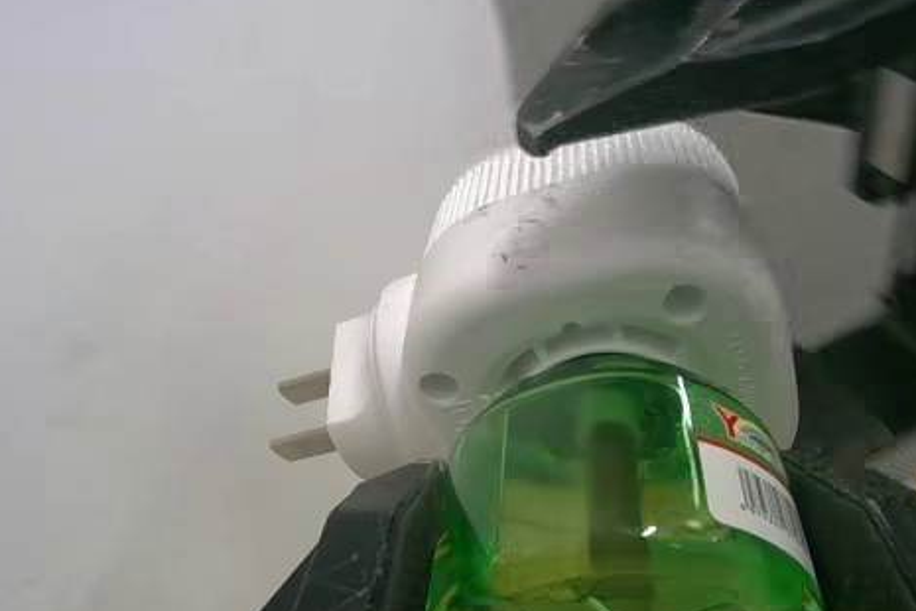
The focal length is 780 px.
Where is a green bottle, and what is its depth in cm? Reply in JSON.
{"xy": [625, 598], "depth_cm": 7.6}
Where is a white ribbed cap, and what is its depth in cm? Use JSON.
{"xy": [507, 174], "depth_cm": 10.9}
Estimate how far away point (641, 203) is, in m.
0.10
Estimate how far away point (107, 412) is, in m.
0.20
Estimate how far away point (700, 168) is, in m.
0.10
